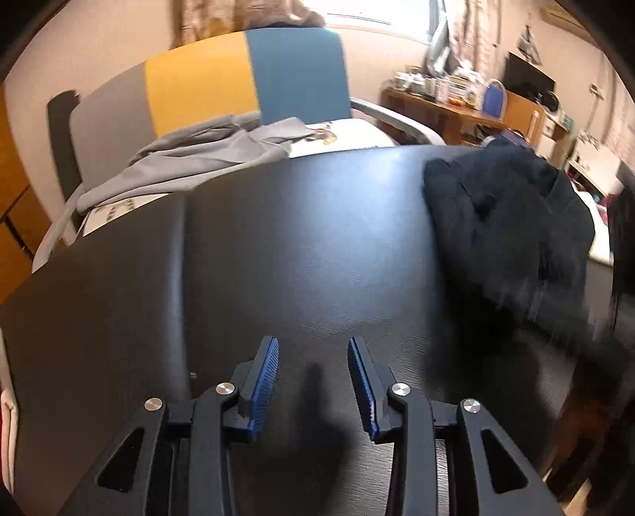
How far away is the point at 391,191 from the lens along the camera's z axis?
12.67 inches

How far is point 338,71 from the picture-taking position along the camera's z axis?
0.695m

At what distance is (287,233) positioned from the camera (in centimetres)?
27.2

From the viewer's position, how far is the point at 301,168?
1.216 ft

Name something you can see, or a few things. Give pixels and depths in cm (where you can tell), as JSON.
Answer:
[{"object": "grey garment", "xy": [191, 159], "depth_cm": 56.9}, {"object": "black garment", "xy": [508, 214]}, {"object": "cluttered wooden desk", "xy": [449, 107], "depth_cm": 78.5}, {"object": "black table", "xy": [278, 246], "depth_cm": 25.9}]

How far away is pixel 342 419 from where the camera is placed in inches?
5.94

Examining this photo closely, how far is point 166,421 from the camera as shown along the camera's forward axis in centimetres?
6.1

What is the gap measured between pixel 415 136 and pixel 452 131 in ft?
1.664

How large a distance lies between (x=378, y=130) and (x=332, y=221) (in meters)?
0.630

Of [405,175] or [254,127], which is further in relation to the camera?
[254,127]

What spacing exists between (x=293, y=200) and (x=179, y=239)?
0.158m

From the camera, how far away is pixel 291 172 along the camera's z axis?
36.4 cm

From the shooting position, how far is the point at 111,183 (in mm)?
538

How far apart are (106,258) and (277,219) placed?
0.885 ft

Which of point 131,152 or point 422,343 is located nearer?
point 422,343

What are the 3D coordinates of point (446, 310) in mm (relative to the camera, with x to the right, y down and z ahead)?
(123, 30, 199)

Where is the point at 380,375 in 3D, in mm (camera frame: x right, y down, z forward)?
(27, 39, 89)

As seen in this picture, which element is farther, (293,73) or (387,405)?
(293,73)
